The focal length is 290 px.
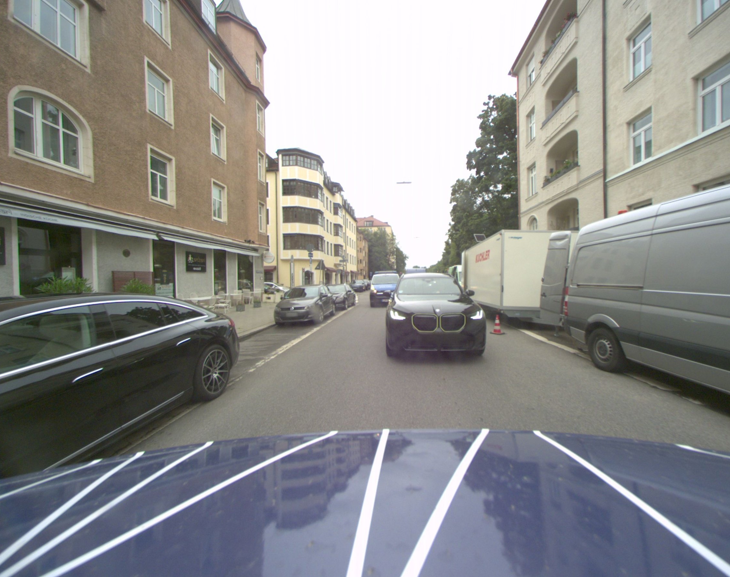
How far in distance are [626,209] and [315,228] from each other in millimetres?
30183

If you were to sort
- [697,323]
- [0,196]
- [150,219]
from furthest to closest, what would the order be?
[150,219] → [0,196] → [697,323]

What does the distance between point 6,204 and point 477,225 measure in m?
33.4

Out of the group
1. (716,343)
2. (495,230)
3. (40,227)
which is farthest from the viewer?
(495,230)

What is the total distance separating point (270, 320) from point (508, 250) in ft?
31.7

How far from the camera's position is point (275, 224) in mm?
35862

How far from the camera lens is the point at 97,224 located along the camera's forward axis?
9.95 metres

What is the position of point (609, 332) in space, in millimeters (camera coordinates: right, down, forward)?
(3792, 685, 4282)

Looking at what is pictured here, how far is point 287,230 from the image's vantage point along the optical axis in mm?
35251

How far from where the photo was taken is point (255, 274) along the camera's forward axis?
2021 cm

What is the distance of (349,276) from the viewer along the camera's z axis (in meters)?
59.0

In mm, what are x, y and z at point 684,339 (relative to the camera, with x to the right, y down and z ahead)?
(3729, 594, 3158)

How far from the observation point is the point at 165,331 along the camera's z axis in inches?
145

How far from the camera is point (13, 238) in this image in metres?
7.99

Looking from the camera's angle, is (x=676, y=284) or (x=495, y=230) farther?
(x=495, y=230)

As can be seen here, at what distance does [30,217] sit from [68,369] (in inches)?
324

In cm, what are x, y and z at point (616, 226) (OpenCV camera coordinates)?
(406, -99, 441)

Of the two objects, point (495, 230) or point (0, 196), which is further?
point (495, 230)

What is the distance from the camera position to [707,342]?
289 centimetres

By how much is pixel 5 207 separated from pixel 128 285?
3859 millimetres

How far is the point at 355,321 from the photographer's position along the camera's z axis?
11990mm

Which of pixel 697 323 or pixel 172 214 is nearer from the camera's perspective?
pixel 697 323

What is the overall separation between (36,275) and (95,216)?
124 inches
